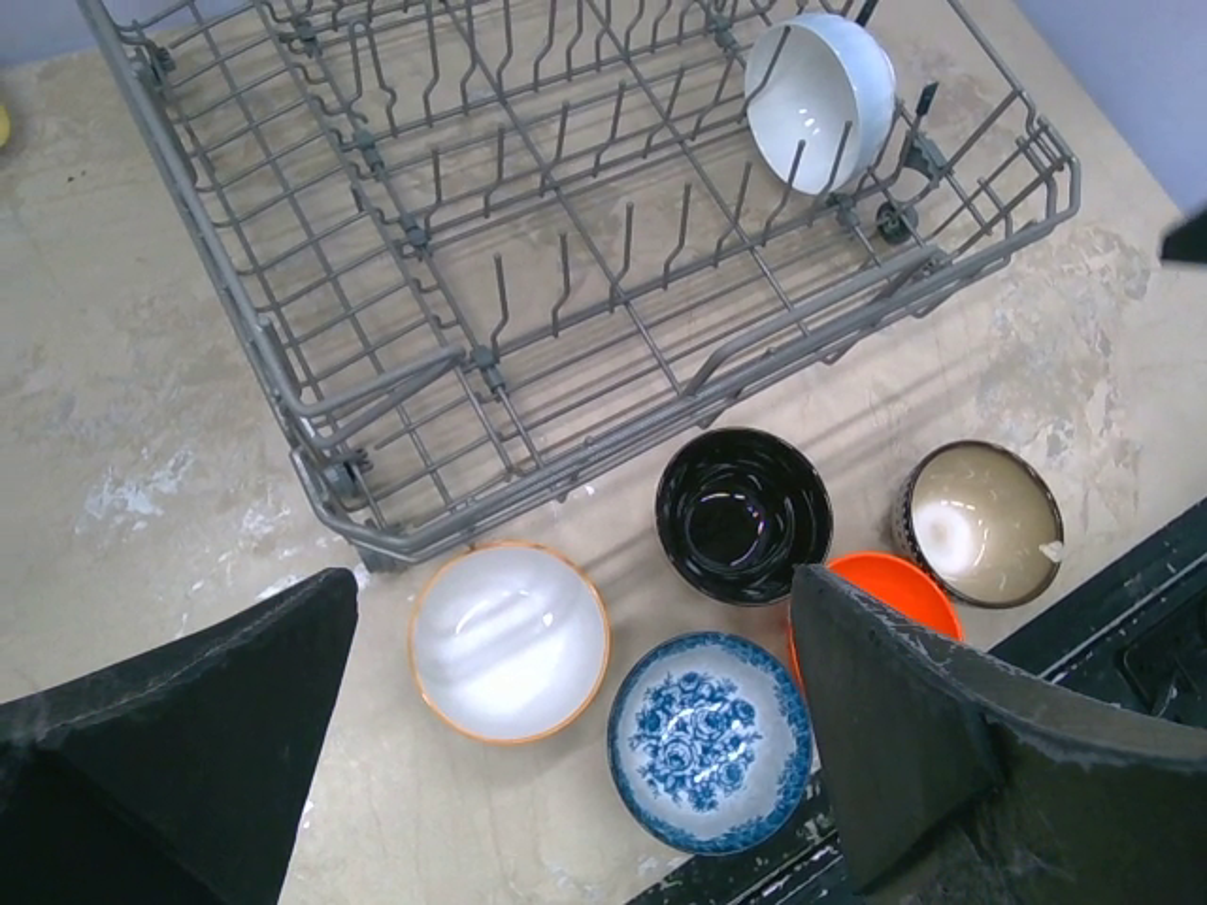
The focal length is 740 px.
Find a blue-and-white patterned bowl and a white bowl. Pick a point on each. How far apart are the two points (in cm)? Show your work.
Blue-and-white patterned bowl: pixel (710, 740), depth ≈ 45.5 cm
White bowl: pixel (510, 623), depth ≈ 45.5 cm
Gap in the image plane ≈ 14.4 cm
Depth gap = 45.5 - 45.5 = 0.0 cm
Distance = sqrt(gap in the image plane^2 + depth gap^2) = sqrt(14.4^2 + 0.0^2) = 14.4 cm
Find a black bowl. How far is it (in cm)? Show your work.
Position in the image: (744, 513)
Edge pixels: (679, 571), (804, 458)
Apparent span = sqrt((804 - 679)^2 + (571 - 458)^2) = 169 px
Physical span ≈ 10.8 cm
Depth = focal length * physical span / apparent span = 740 * 10.8 / 169 = 47.3 cm
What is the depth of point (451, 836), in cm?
42.6
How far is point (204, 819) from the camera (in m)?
0.092
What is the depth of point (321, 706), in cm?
12.9
